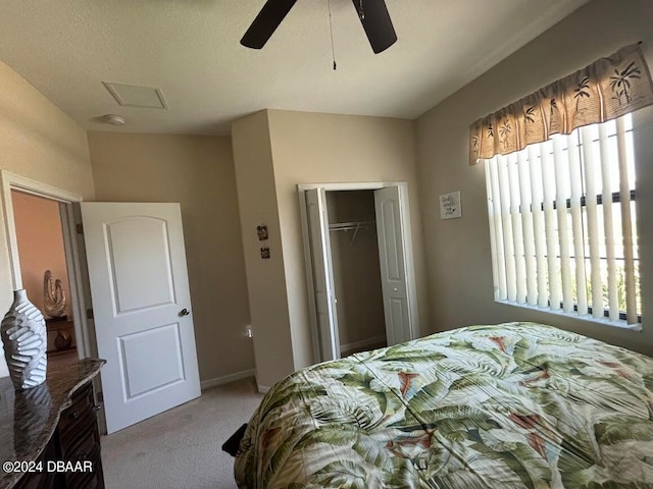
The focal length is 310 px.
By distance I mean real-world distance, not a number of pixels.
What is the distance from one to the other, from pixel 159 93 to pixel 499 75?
2.58 m

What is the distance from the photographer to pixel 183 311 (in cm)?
304

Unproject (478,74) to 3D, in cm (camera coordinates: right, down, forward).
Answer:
(123, -138, 253)

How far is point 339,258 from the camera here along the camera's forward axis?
3.90 metres

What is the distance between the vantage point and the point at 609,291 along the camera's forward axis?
1843 mm

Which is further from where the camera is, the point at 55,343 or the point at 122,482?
the point at 55,343

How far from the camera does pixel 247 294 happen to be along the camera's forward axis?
11.3 ft

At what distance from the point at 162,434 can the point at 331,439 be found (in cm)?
212

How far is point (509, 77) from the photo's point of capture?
230 cm

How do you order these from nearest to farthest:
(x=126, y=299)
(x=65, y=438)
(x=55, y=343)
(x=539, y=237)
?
(x=65, y=438) < (x=539, y=237) < (x=126, y=299) < (x=55, y=343)

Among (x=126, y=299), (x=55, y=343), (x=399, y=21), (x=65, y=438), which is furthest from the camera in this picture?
(x=55, y=343)

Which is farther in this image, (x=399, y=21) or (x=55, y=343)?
(x=55, y=343)

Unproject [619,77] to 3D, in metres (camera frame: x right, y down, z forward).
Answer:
(1.56, -0.89, 1.66)

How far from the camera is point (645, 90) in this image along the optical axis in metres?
1.57

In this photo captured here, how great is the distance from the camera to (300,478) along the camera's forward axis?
951 millimetres

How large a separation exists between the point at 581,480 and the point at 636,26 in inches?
84.0

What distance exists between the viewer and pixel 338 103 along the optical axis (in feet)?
9.39

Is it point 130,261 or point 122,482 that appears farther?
point 130,261

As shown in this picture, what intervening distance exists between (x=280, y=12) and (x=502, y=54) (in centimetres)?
181

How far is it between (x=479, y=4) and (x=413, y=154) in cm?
168

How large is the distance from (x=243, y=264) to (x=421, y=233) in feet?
6.54

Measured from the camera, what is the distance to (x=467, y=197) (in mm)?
2791

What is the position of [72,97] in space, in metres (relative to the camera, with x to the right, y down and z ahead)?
(-1.86, -1.08, 2.29)
